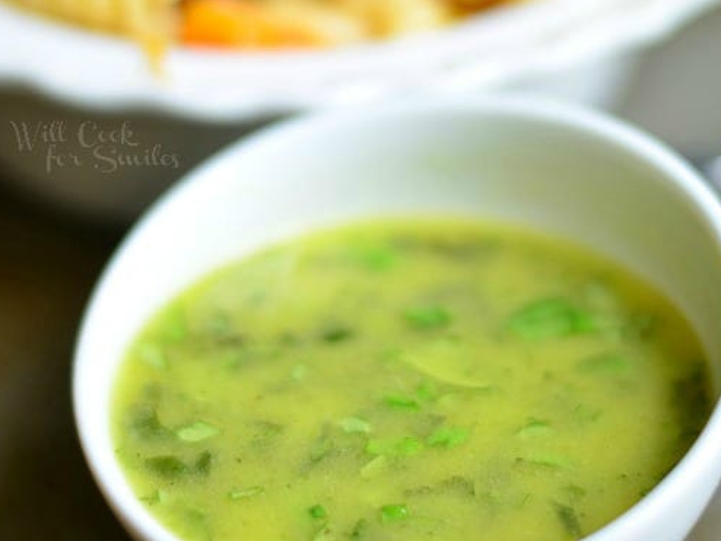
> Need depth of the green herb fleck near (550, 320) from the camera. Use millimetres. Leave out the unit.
374
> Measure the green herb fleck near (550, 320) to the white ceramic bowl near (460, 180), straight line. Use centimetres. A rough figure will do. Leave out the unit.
4
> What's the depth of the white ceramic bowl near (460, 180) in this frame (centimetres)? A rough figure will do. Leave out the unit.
40
